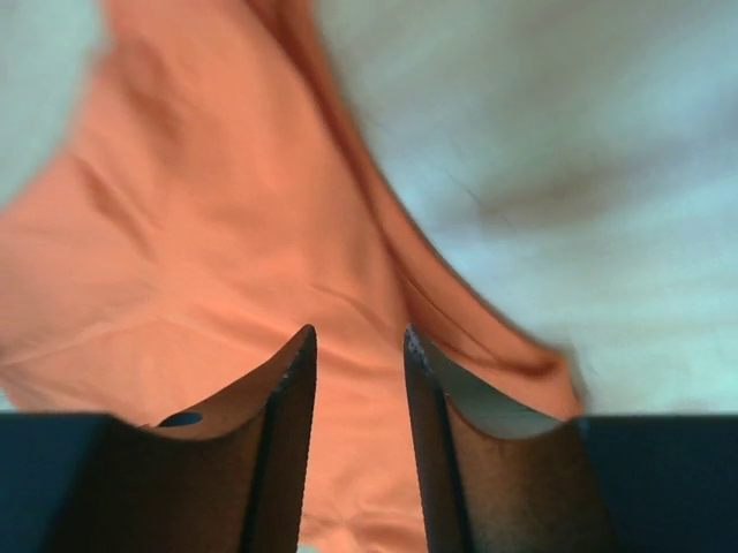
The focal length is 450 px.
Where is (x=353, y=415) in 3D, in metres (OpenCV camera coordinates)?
(-0.006, 0.081, 0.258)

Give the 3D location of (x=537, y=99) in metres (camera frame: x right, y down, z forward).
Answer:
(0.056, -0.057, 0.144)

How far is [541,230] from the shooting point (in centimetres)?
16.3

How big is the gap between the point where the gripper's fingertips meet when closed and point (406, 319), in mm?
62

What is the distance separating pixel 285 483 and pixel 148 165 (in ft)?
0.671

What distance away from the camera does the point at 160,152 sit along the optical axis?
0.229m

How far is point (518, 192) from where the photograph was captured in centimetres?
16.0

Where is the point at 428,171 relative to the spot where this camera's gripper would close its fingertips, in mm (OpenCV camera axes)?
(26, -60, 22)

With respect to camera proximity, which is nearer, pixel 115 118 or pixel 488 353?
pixel 488 353

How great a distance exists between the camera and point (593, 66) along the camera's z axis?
13.3 centimetres

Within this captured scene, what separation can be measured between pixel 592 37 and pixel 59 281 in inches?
14.70

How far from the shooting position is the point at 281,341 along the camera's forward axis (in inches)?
10.07

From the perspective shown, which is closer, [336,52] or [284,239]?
[336,52]

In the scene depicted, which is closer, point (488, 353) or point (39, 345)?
point (488, 353)

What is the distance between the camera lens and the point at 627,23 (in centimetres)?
12.5

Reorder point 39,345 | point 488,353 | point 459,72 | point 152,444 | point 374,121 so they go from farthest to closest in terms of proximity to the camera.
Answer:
1. point 39,345
2. point 488,353
3. point 374,121
4. point 459,72
5. point 152,444

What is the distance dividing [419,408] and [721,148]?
4.57 inches

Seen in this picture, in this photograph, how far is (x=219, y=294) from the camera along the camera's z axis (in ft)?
0.854

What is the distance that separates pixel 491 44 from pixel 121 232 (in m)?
0.237

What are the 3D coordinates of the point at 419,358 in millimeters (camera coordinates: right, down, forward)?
(14, 21, 114)

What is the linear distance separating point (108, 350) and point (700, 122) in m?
0.393

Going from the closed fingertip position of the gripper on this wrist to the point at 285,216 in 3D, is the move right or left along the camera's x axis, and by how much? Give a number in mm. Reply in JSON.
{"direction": "left", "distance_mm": 36}

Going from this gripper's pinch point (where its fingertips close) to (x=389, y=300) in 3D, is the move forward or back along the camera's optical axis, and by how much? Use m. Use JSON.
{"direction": "forward", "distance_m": 0.058}

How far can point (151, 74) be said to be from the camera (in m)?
0.205

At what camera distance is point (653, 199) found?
0.142 m

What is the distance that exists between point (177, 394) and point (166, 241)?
0.139 m

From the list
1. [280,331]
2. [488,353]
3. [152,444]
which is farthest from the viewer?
[280,331]
